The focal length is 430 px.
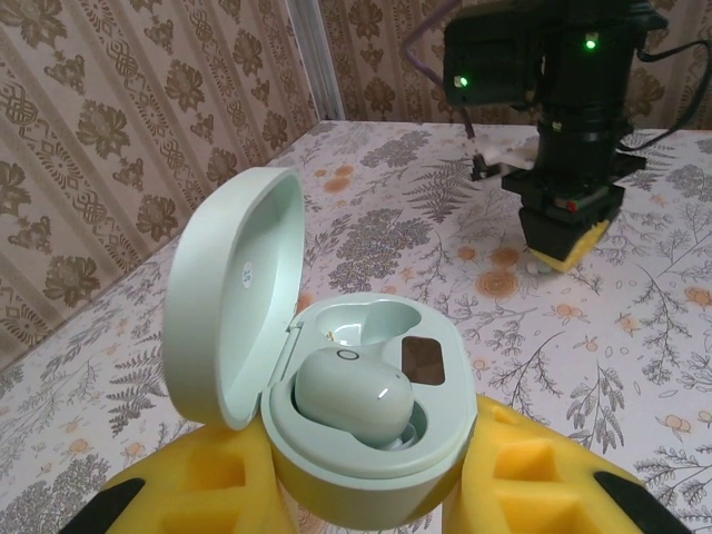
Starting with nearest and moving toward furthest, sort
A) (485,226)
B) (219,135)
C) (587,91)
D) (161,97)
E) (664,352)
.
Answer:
(587,91) < (664,352) < (485,226) < (161,97) < (219,135)

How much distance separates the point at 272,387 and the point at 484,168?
0.366 metres

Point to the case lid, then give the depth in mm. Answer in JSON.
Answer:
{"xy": [234, 300], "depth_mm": 85}

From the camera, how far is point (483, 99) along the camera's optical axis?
32.9 cm

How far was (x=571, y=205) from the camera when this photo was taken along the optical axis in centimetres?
31.5

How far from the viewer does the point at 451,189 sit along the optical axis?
56.3 centimetres

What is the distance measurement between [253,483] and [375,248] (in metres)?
0.443

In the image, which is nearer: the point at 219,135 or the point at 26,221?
the point at 26,221

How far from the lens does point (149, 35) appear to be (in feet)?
1.893

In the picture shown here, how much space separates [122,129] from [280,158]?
0.254m

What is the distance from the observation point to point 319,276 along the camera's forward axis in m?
0.484

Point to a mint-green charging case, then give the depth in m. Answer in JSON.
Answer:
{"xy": [384, 428], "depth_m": 0.069}

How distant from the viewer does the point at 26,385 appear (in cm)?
44.8

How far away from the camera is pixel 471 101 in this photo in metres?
0.334

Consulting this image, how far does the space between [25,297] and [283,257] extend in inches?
21.81

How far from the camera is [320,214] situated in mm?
584

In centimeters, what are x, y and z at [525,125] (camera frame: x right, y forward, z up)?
(27.4, 71.3, 23.6)

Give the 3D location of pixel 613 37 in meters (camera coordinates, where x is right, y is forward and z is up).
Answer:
(0.162, 0.274, 0.148)

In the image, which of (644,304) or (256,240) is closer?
(256,240)
